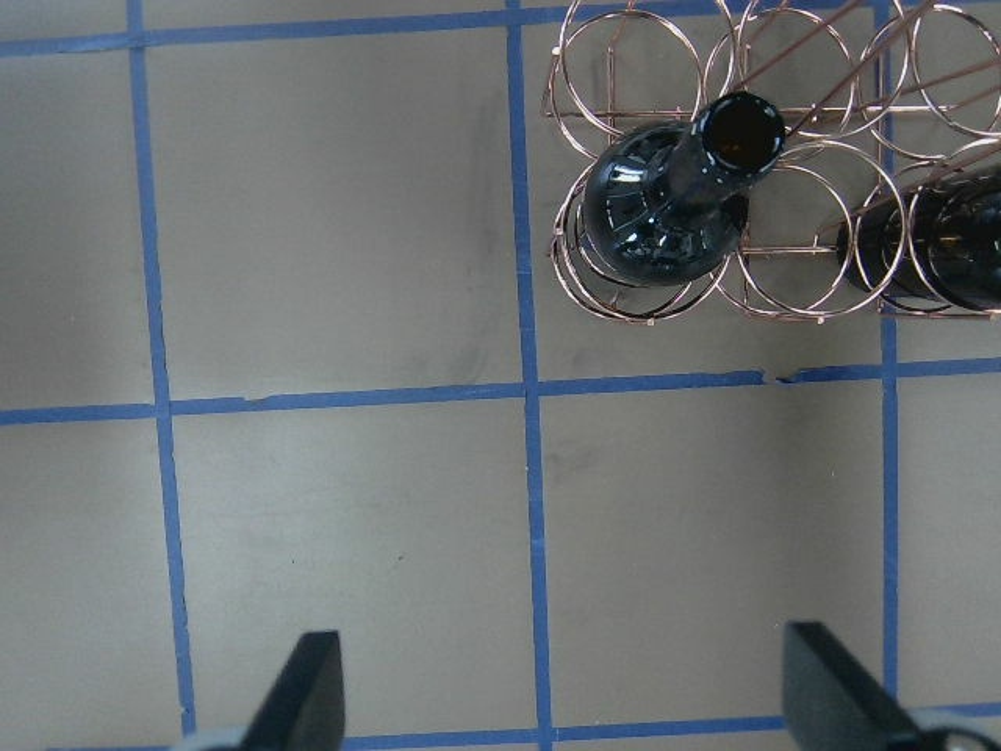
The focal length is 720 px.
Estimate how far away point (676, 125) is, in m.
0.305
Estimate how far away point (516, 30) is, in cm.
46.2
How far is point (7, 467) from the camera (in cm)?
48.2
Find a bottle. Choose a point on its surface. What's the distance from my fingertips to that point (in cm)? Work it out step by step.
Where the fingertips would meet: pixel (558, 642), depth: about 16.0 cm
Bottle: pixel (665, 194), depth: about 27.4 cm
Ahead = object depth - fingertip depth = 27.4 - 16.0 = 11.4 cm
Right of the fingertips: about 4.8 cm
Down from the fingertips: about -12.7 cm
Total distance = sqrt(ahead^2 + right^2 + down^2) = sqrt(11.4^2 + 4.8^2 + (-12.7)^2) = 17.7 cm
